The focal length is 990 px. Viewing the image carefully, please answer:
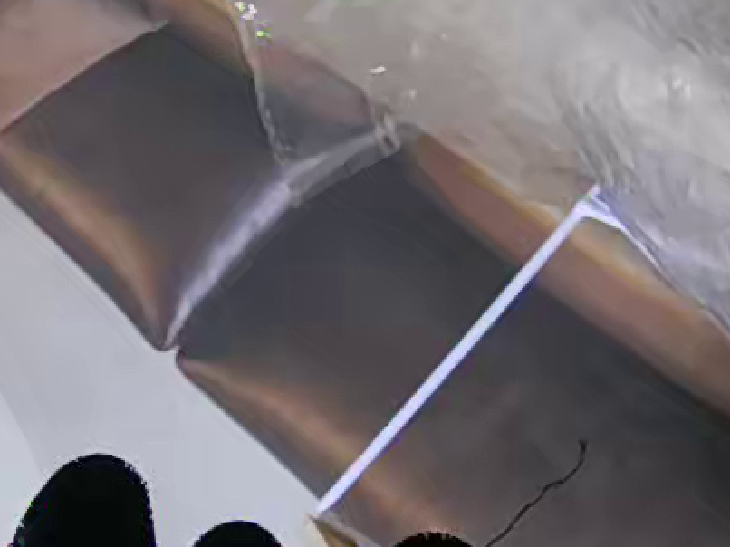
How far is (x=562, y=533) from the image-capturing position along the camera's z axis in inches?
21.15

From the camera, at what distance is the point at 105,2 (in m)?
0.788

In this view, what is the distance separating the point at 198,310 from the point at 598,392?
0.263 m

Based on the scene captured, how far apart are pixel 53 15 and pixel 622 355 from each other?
525mm

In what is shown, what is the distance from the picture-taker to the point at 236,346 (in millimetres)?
640

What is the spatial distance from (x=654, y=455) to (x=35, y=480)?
39.3cm

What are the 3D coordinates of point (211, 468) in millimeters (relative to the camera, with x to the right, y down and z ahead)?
(-98, 123, 610)

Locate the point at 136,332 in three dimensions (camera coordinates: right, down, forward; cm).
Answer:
(-15.8, 4.1, 66.5)

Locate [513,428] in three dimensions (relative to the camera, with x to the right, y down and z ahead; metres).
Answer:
(0.082, 0.089, 0.568)

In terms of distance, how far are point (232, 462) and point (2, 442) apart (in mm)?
179

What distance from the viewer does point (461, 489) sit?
0.562 metres

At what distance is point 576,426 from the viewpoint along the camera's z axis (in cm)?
55.9

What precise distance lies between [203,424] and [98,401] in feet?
0.275

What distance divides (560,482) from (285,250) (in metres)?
0.233

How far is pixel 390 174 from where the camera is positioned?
0.658 metres

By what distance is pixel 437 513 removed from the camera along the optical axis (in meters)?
0.561

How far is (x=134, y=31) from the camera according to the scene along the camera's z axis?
2.518ft

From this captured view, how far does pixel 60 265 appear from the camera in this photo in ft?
2.319
